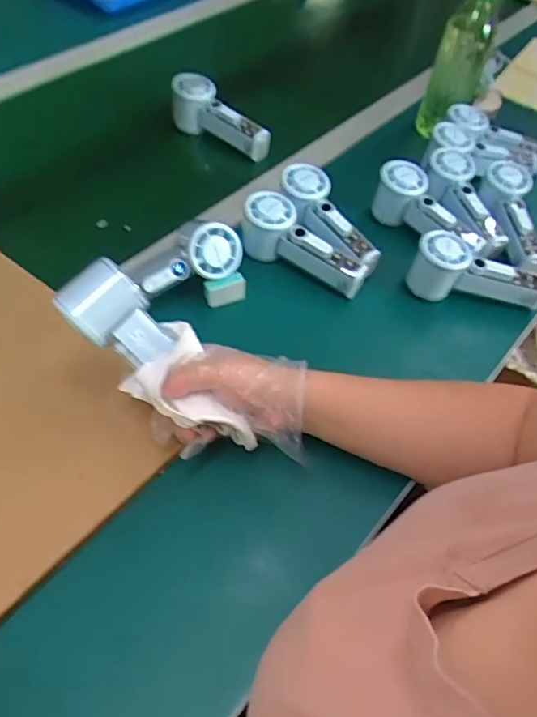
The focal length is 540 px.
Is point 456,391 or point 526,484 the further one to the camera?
point 456,391

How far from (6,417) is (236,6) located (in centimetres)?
96.5

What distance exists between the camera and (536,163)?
755 mm

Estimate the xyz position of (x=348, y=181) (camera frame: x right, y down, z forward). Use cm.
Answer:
(12.0, -26.2, 80.9)

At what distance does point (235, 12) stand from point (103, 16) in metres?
0.255

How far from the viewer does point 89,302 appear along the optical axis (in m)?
0.429

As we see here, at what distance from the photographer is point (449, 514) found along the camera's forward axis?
0.310m

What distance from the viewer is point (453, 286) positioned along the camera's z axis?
0.602 metres

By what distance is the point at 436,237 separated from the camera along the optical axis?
58.2 centimetres

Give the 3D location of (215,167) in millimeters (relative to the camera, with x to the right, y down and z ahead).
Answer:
(-77, -277, 803)

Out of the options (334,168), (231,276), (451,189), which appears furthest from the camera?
(334,168)

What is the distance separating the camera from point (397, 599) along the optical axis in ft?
0.881

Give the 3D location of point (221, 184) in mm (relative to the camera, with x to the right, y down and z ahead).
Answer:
(-70, -262, 832)

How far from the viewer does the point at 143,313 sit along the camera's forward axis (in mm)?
443

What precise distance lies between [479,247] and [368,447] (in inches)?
12.29

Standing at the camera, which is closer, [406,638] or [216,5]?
[406,638]

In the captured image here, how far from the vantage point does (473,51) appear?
0.730 meters

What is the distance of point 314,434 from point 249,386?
0.084 metres

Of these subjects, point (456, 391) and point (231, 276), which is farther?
point (231, 276)

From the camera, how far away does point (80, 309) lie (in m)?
0.427

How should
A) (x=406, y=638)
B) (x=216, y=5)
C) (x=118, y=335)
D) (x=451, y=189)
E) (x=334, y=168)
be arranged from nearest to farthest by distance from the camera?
1. (x=406, y=638)
2. (x=118, y=335)
3. (x=451, y=189)
4. (x=334, y=168)
5. (x=216, y=5)

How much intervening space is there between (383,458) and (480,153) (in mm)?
479

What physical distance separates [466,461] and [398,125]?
59.2 cm
